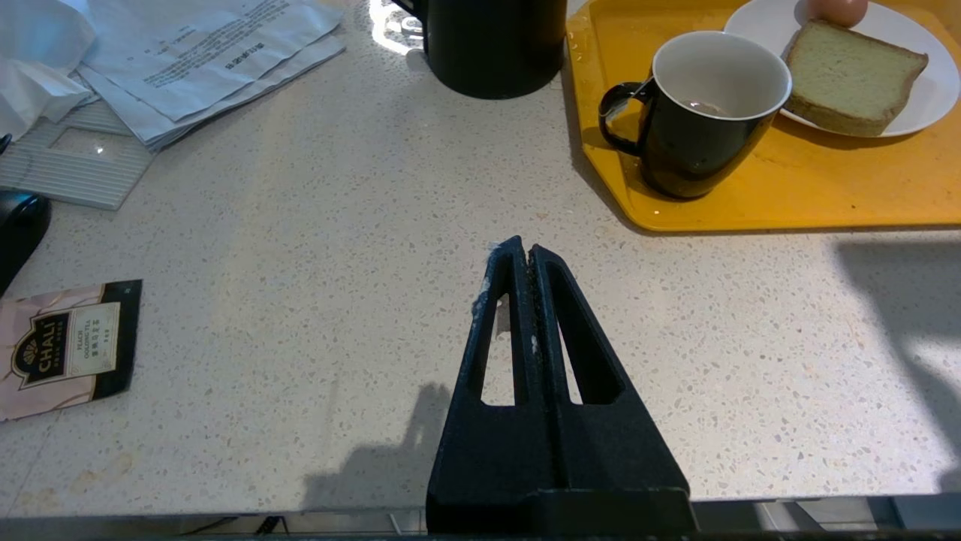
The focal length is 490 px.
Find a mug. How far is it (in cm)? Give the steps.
Location: (715, 92)
Edges: (654, 56), (745, 155)
Size in the image = sqrt((745 - 654)^2 + (155 - 56)^2) = 134 px
Physical size ≈ 9.3 cm
Depth = focal length * physical size / size in the image = 490 * 9.3 / 134 = 34.0 cm
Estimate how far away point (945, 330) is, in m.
0.328
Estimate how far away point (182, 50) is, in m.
0.491
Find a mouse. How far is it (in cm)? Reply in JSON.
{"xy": [25, 207], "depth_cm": 37.6}
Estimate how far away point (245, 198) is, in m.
0.398
